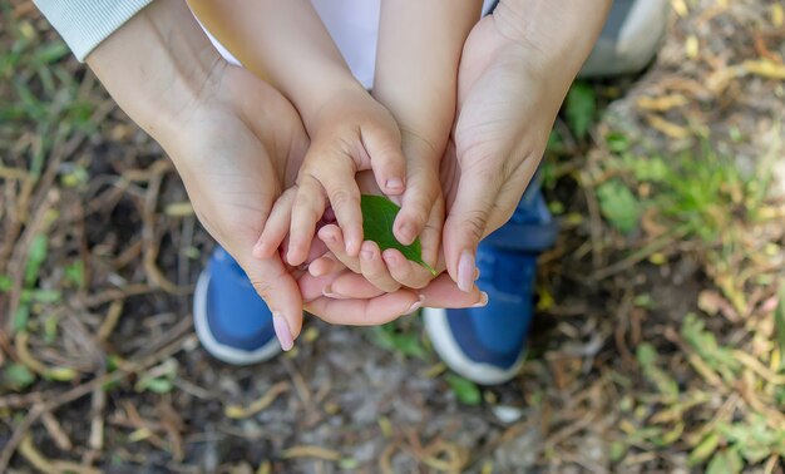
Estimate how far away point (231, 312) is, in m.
0.689
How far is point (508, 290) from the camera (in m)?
0.689
